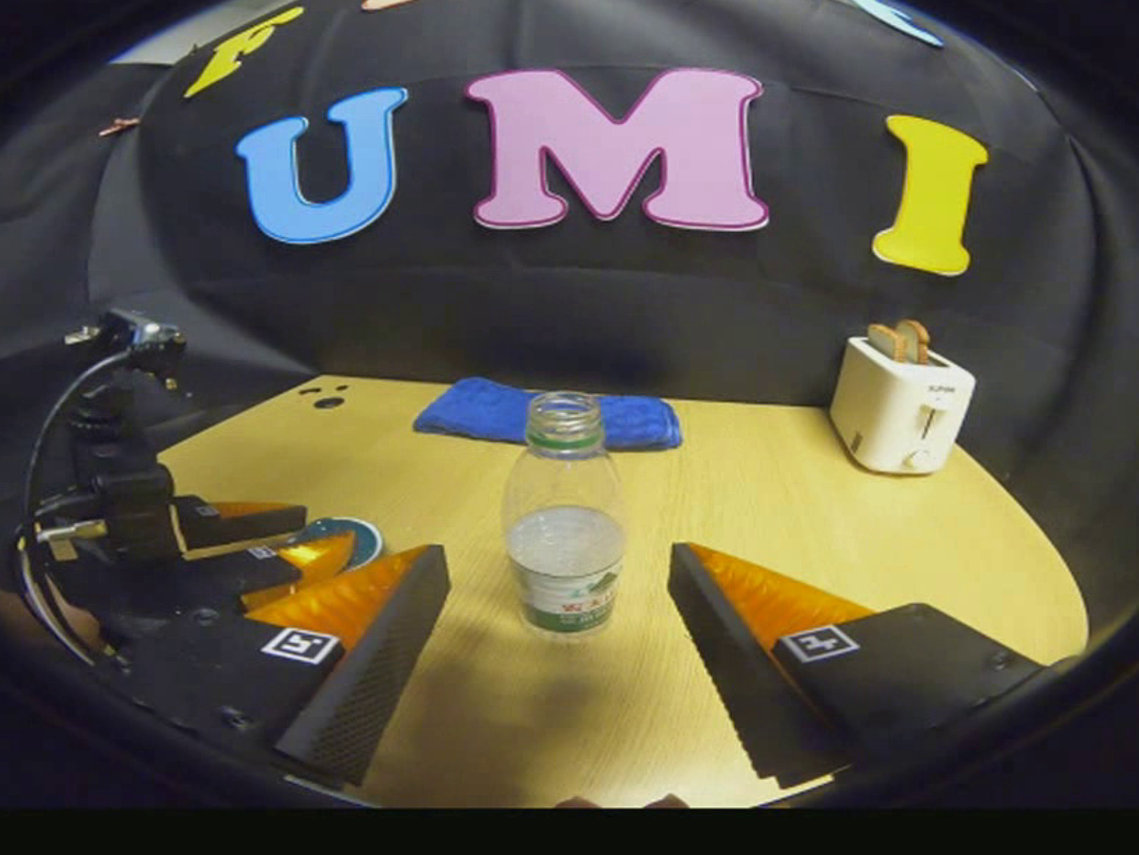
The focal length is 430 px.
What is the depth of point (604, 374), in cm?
64.0
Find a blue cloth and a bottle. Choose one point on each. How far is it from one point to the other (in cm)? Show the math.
Blue cloth: pixel (478, 412), depth: about 58.0 cm
Bottle: pixel (559, 505), depth: about 19.6 cm
Difference across the image: about 12.2 cm
Depth difference = 58.0 - 19.6 = 38.4 cm
Total distance = sqrt(difference across the image^2 + depth difference^2) = sqrt(12.2^2 + 38.4^2) = 40.3 cm
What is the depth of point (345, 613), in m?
0.089
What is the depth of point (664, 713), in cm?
19.3
